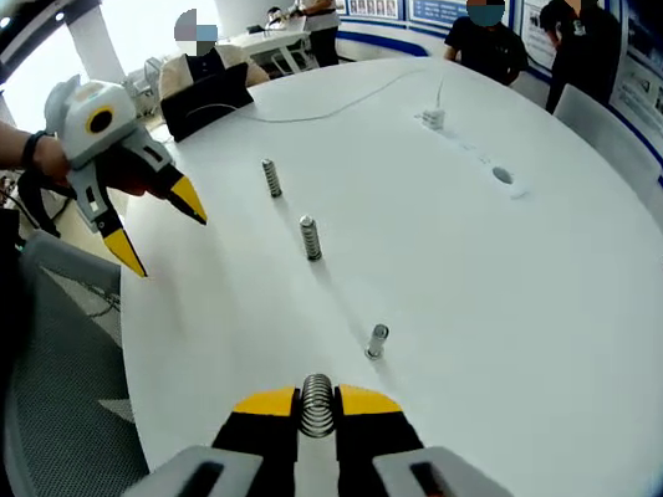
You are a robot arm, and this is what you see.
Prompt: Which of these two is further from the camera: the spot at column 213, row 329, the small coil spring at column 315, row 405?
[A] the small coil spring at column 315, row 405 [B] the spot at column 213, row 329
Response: B

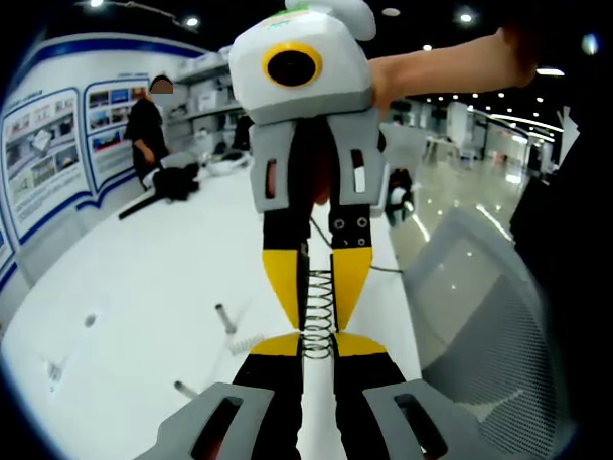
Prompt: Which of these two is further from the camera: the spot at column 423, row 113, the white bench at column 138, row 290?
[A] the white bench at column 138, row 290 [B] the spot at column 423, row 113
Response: B

